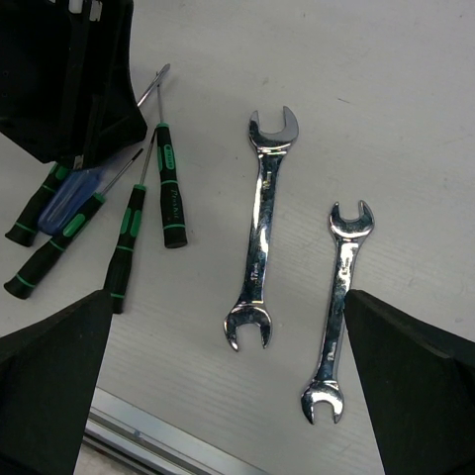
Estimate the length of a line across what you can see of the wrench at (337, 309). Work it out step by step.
Actual size ≈ 12.8 cm
Opposite edges: (323, 401), (351, 220)
Size in pixels = √((351 - 323)² + (401 - 220)²) = 183 px
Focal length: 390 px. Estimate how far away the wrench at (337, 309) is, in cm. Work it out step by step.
Distance = focal length · actual size / size in pixels = 390 · 12.8 / 183 = 27.3 cm
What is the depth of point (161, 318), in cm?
28.6
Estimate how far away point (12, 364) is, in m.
0.084
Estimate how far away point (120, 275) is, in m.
0.284
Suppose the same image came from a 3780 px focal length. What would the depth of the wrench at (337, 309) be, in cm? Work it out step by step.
Distance = focal length · actual size / size in pixels = 3780 · 12.8 / 183 = 264.4 cm
